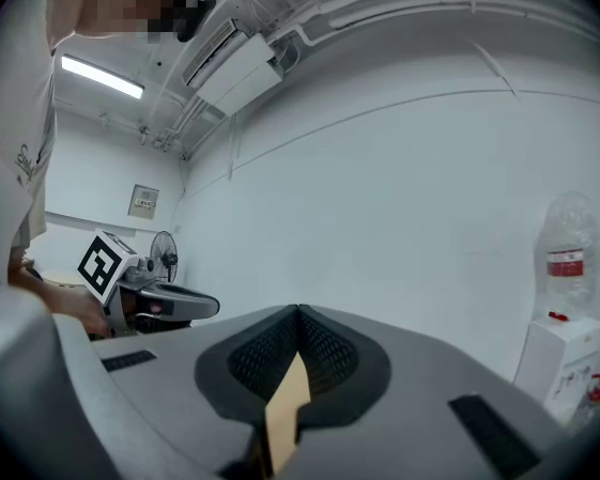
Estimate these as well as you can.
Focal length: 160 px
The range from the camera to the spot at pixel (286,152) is 48.9 inches.
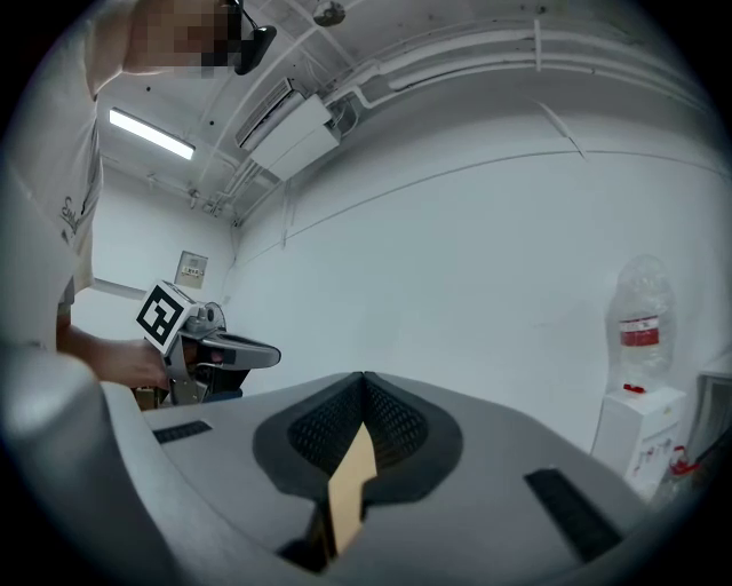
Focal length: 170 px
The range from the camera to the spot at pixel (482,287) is 28.6 inches.
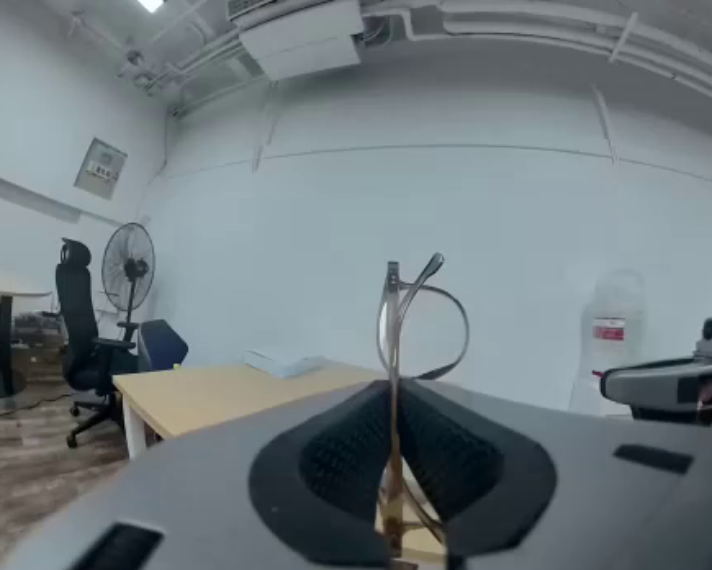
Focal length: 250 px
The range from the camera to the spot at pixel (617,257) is 35.7 inches.
